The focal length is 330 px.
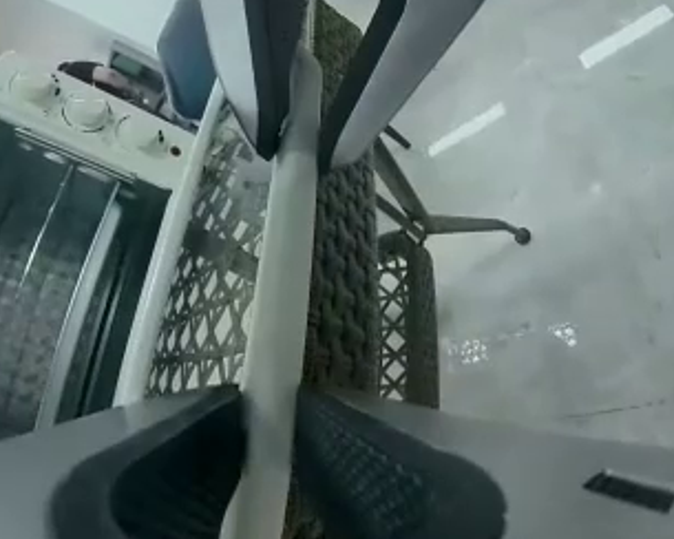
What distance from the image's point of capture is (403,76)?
0.105 m

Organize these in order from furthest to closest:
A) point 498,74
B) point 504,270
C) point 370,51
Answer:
point 498,74, point 504,270, point 370,51

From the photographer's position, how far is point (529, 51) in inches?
30.49

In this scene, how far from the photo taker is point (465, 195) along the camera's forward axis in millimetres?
838

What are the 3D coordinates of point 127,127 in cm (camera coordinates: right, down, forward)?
(-21.5, -14.7, 28.2)

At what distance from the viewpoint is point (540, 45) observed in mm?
752

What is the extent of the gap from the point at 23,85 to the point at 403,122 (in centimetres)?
107.2

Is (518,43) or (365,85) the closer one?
(365,85)

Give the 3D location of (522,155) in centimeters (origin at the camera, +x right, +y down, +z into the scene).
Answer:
(44.9, -25.5, 74.4)

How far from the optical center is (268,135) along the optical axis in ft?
0.410

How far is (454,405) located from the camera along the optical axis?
698mm

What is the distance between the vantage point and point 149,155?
0.298m

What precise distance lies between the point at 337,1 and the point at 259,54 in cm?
248.9

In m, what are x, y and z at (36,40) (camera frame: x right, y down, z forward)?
(-2.683, -2.081, 1.842)

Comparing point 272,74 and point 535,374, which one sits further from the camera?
point 535,374

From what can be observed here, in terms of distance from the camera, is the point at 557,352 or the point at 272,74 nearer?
the point at 272,74

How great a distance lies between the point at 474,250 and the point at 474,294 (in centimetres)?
10.4

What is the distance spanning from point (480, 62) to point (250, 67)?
3.515 ft

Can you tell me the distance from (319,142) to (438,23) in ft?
0.209

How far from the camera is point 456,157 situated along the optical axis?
0.885m

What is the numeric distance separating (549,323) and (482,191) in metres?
0.350

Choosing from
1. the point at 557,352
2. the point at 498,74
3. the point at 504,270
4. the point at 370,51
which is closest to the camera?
the point at 370,51

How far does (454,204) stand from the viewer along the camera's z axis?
0.856 m
